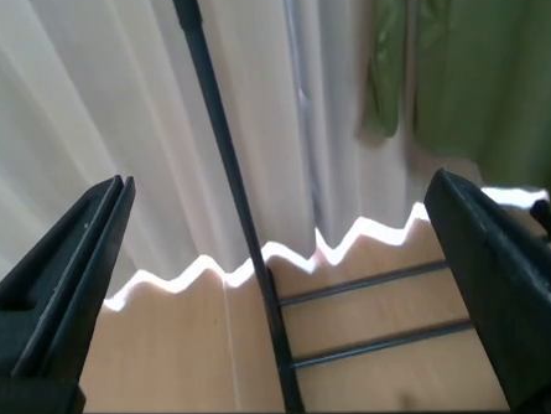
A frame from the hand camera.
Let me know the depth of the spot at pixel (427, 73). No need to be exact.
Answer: 68 cm.
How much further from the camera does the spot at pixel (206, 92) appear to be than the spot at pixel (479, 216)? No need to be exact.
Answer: 36 cm.
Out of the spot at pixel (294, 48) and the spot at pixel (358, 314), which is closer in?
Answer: The spot at pixel (294, 48).
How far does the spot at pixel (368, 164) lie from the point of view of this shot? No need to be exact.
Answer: 96 cm.
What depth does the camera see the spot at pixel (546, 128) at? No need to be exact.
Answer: 62 cm.
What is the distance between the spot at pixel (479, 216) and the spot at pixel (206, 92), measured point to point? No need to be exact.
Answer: 42 cm.
